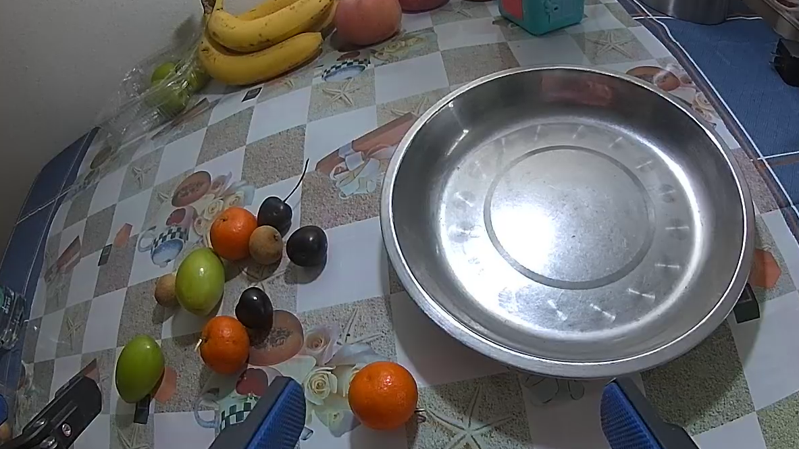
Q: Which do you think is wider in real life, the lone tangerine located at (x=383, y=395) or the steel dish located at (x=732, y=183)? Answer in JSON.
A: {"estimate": "steel dish"}
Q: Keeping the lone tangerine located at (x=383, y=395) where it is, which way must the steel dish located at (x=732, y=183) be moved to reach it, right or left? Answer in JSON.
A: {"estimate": "left"}
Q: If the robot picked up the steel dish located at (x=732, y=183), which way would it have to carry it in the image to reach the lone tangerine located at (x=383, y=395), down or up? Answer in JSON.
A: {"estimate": "down"}
